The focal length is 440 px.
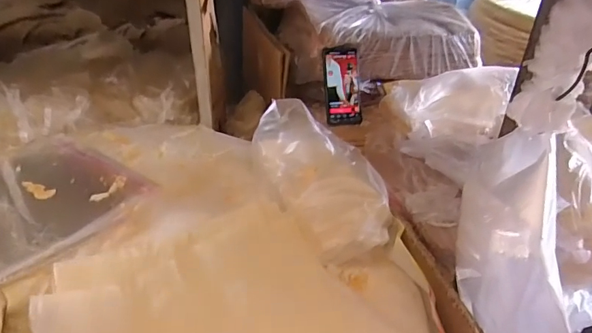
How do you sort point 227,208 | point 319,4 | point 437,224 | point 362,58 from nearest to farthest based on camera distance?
point 437,224
point 227,208
point 362,58
point 319,4

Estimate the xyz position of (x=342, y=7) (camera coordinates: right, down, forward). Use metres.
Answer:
(0.118, -0.397, 1.106)

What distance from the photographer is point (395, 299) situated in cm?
58.8

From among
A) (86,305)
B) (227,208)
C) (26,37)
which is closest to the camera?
(86,305)

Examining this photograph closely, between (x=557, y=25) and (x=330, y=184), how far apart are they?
412mm

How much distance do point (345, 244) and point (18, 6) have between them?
2.121 meters

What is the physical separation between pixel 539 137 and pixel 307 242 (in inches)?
14.17

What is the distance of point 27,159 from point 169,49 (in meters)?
0.583

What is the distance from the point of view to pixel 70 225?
69.8 cm

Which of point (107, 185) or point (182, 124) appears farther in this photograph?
point (182, 124)

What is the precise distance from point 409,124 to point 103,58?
2.662ft

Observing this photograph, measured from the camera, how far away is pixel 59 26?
5.789 feet

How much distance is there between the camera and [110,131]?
2.992 ft

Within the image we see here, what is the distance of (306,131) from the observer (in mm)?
771

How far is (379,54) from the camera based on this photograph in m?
0.976

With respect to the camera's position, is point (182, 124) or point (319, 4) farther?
point (319, 4)

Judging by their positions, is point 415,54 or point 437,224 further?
point 415,54

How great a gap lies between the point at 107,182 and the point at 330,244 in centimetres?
43.1

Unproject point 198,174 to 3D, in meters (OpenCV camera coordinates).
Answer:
(-0.178, 0.016, 0.823)

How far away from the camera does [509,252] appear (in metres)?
0.407

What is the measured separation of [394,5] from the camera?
112.0 cm

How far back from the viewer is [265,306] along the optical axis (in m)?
0.572

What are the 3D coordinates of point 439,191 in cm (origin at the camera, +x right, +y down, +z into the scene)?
(23.6, 4.0, 70.7)
